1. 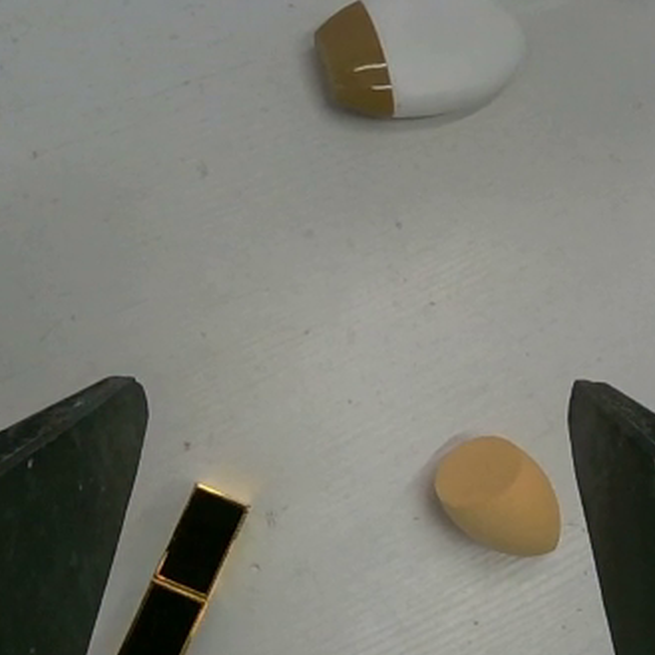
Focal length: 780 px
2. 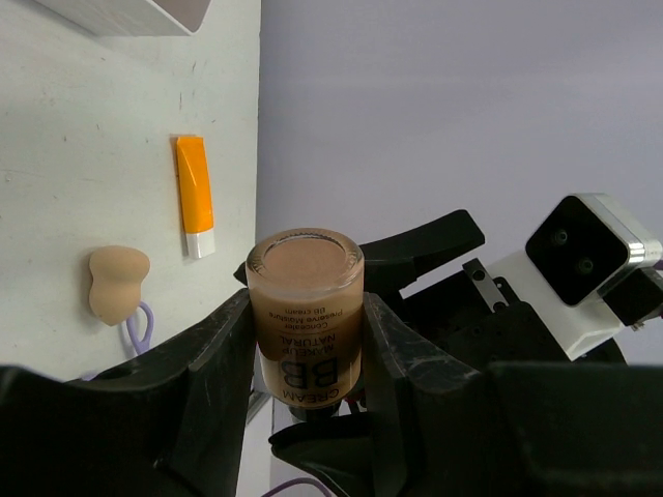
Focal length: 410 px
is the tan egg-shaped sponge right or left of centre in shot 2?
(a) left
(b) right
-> a
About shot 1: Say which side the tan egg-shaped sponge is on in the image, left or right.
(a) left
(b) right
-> b
